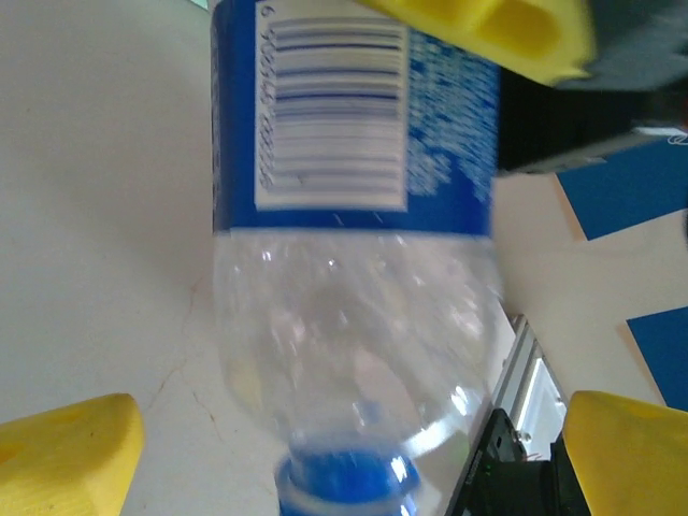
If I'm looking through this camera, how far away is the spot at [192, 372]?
9.3 in.

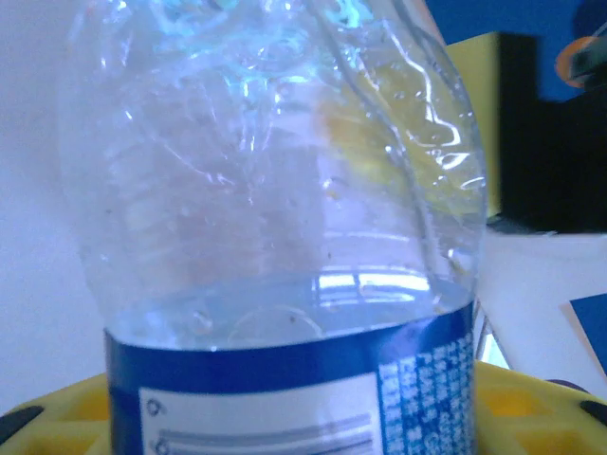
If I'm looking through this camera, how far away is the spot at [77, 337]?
7.3 in.

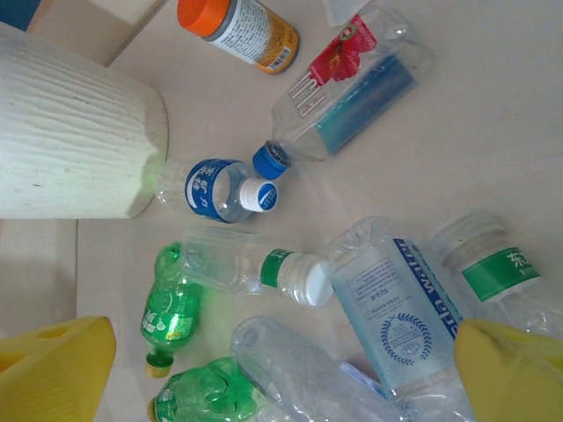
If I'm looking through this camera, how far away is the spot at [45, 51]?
15.6 in.

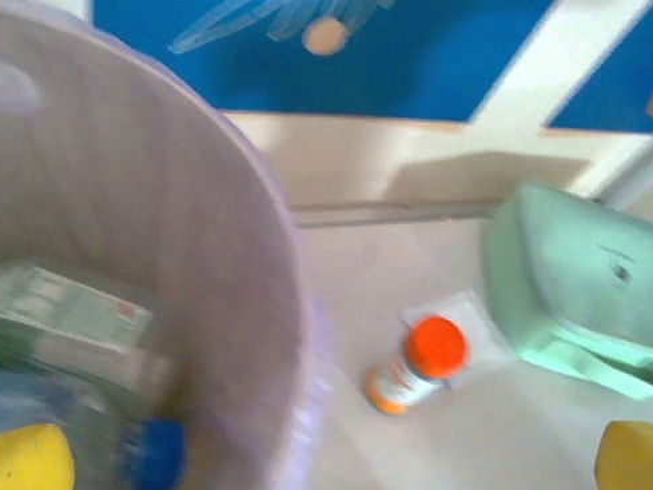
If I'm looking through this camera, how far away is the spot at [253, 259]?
8.6 in.

